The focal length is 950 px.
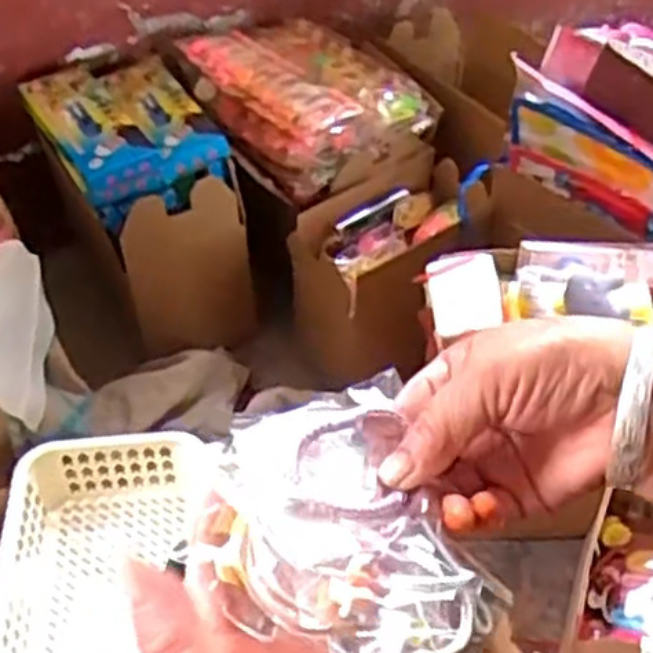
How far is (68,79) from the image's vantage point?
99.1cm

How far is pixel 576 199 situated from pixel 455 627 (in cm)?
64.2

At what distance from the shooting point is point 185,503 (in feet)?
2.260

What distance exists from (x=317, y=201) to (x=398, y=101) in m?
0.144

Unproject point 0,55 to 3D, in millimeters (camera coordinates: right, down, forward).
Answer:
(-340, -283, 1029)

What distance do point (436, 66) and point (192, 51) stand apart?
334 mm

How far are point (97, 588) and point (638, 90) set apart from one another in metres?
0.574

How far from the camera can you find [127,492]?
0.691m

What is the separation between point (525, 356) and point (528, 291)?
1.312 ft

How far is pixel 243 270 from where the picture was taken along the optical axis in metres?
1.001

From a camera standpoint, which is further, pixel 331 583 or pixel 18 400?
pixel 18 400

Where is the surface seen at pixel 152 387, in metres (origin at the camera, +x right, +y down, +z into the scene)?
(-0.162, 0.058, 0.895)

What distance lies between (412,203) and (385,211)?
0.031 metres

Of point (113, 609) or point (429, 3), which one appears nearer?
point (113, 609)

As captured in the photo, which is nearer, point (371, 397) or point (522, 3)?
point (371, 397)

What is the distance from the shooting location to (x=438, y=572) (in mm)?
328

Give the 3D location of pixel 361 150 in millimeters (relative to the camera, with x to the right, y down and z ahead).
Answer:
(37, -179, 975)

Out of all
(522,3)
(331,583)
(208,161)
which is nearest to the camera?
(331,583)

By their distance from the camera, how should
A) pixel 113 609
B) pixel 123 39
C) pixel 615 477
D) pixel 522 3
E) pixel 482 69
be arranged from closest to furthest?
pixel 615 477 < pixel 113 609 < pixel 123 39 < pixel 482 69 < pixel 522 3

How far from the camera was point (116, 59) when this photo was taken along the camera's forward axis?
1084 mm

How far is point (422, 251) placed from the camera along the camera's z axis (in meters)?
0.911

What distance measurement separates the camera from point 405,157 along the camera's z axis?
3.320 feet

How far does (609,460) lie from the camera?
0.345 meters
